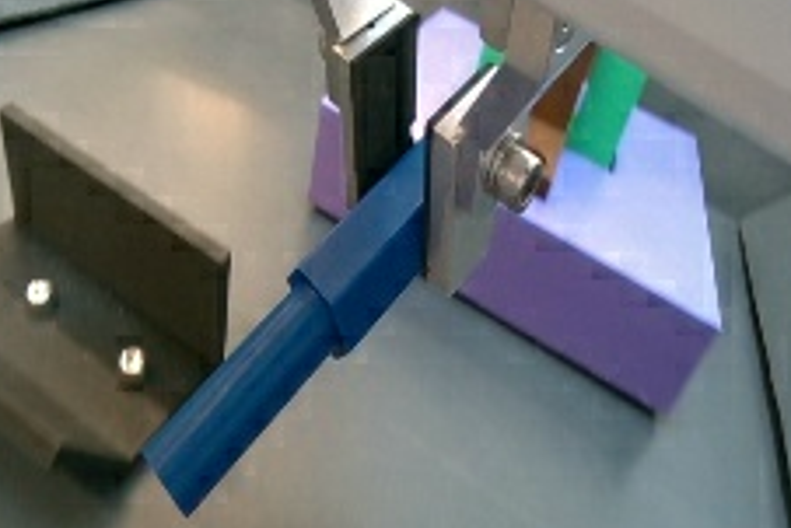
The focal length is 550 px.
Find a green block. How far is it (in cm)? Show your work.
Position in the image: (614, 92)
Opposite edges: (585, 100), (627, 118)
Size in the image = √((627 - 585)² + (118 - 100)²) = 46 px
Physical size ≈ 2.7 cm
Distance = focal length · physical size / size in the image = 550 · 2.7 / 46 = 32.3 cm
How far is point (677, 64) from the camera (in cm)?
6.4
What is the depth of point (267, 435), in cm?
23.4
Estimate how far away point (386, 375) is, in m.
0.27
